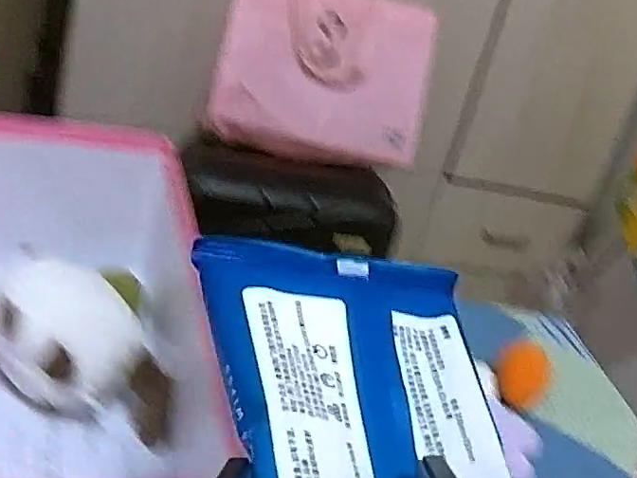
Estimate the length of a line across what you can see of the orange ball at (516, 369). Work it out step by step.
Physical span ≈ 4.2 cm
Opposite edges: (498, 353), (543, 392)
Span in the image = √((543 − 498)² + (392 − 353)²) = 60 px
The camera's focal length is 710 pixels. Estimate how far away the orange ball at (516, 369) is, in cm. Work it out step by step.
Depth = focal length × physical span / span in the image = 710 × 4.2 / 60 = 49.7 cm
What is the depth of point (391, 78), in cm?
102.4
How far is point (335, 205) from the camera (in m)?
1.026
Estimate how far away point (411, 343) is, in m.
0.183
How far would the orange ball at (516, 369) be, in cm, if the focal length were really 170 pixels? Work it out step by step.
Depth = focal length × physical span / span in the image = 170 × 4.2 / 60 = 11.9 cm
